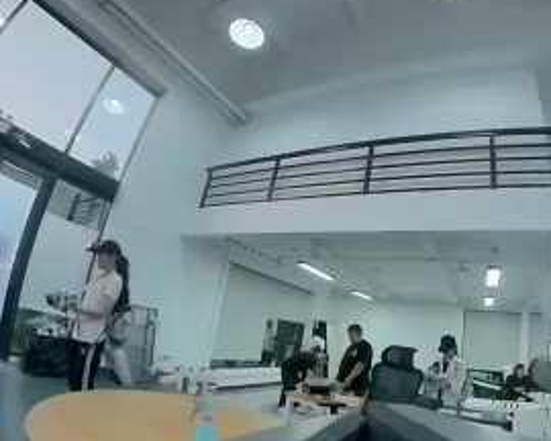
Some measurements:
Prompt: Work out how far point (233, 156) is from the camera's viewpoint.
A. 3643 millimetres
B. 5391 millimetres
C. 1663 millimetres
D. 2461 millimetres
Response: B

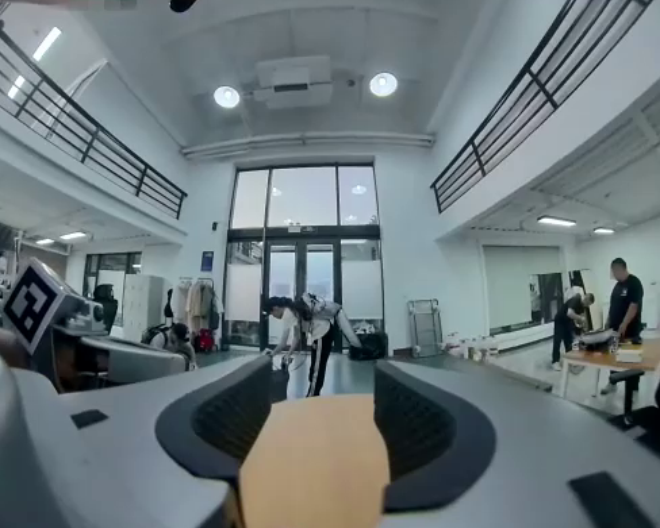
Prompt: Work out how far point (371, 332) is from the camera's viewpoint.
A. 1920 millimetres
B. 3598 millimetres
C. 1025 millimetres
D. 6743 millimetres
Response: B

